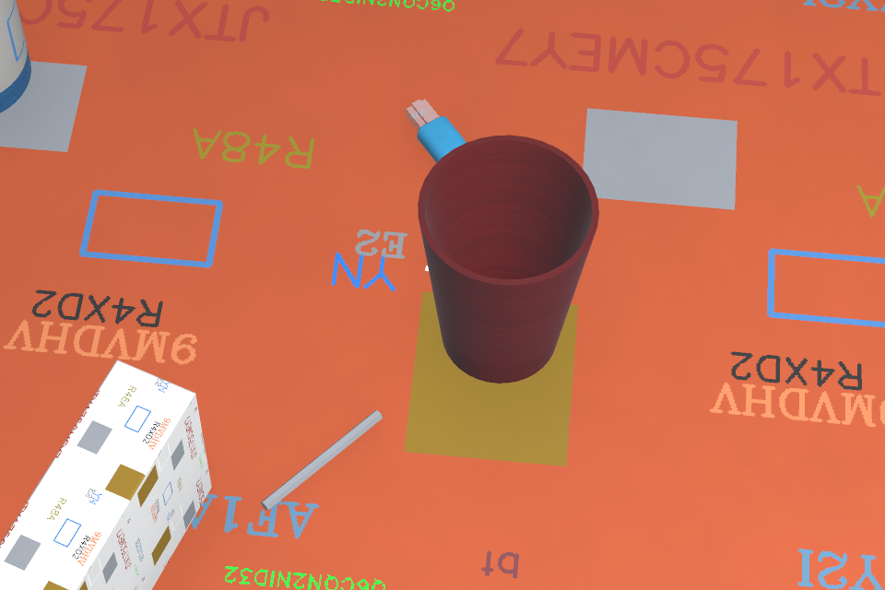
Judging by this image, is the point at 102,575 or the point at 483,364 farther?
the point at 483,364

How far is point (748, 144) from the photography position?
109.9 cm

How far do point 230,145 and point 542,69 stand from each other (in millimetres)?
168

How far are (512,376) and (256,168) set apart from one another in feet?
0.582

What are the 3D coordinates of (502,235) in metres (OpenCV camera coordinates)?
(0.029, -0.028, 1.018)

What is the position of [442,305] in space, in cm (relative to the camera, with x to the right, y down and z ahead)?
(0.0, 0.5, 97.9)

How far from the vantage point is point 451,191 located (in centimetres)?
97.8

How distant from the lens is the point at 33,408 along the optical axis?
1012mm

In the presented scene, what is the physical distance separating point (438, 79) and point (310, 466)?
23.5 cm

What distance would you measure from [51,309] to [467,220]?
0.209 meters

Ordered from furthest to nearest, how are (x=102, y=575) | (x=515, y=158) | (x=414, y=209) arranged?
1. (x=414, y=209)
2. (x=515, y=158)
3. (x=102, y=575)

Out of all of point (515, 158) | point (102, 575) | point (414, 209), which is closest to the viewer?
point (102, 575)

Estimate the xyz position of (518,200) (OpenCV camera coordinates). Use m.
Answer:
(0.035, -0.044, 0.998)

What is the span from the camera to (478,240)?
101.8 cm

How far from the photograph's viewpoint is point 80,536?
87.9 cm

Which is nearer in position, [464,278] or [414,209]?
[464,278]

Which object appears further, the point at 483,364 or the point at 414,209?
the point at 414,209

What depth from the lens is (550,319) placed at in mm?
974

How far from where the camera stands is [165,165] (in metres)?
1.087

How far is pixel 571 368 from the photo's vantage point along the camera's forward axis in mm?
1028

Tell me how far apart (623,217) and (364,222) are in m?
0.129

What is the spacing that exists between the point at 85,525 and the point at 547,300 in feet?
0.735

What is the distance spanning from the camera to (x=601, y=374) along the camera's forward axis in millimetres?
1026
